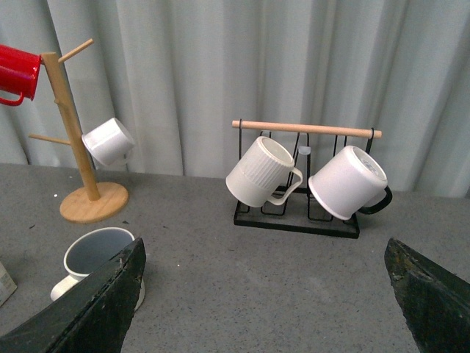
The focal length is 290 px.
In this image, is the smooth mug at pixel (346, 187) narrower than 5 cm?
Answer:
no
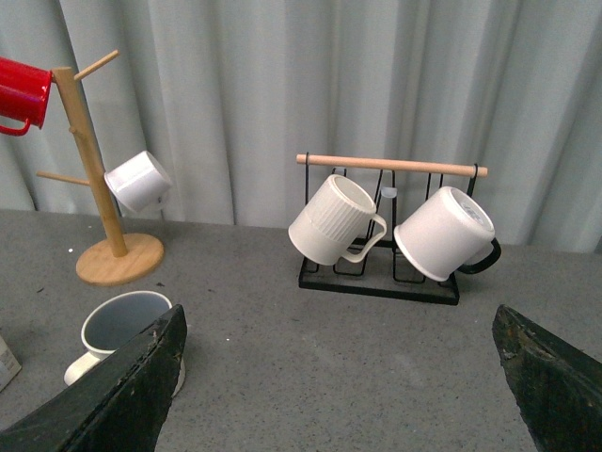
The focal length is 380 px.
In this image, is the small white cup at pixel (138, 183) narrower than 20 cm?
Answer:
yes
